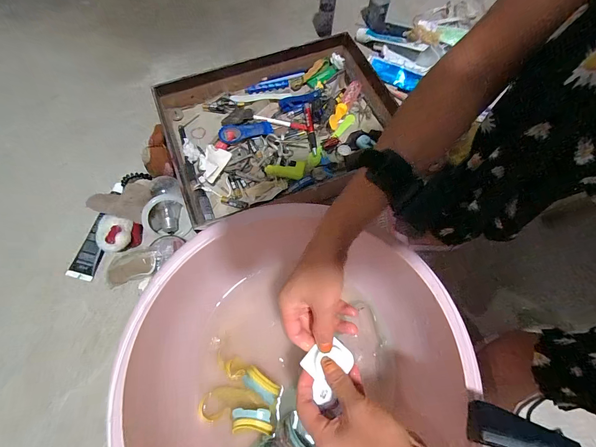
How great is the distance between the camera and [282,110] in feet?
1.967

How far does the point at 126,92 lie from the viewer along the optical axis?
25.32 inches

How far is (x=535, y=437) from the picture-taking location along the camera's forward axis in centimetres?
21.6

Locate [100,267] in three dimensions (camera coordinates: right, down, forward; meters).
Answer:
(-0.328, 0.073, 0.473)

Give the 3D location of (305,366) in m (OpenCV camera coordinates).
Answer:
(0.008, 0.153, 0.305)

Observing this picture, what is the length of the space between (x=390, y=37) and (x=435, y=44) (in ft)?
0.330

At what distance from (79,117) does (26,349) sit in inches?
17.94

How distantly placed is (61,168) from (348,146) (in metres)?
0.567

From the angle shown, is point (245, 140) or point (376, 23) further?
point (376, 23)

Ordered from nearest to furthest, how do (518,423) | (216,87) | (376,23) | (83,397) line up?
(518,423), (83,397), (216,87), (376,23)

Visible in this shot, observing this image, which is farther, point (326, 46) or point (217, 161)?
point (326, 46)

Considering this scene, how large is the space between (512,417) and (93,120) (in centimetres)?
80.0

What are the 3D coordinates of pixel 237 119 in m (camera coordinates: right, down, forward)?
(-0.124, -0.214, 0.582)

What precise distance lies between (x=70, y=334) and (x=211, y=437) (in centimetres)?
27.4

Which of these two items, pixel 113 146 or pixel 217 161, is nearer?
pixel 217 161

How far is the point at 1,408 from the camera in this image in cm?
40.0

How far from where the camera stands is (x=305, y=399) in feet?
0.947

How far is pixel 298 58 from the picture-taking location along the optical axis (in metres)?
0.611

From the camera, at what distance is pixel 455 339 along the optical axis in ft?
1.013

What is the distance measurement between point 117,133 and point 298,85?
0.395 metres

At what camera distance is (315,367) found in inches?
12.08

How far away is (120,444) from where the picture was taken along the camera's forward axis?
271mm

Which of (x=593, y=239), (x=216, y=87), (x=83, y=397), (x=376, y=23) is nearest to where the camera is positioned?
(x=83, y=397)
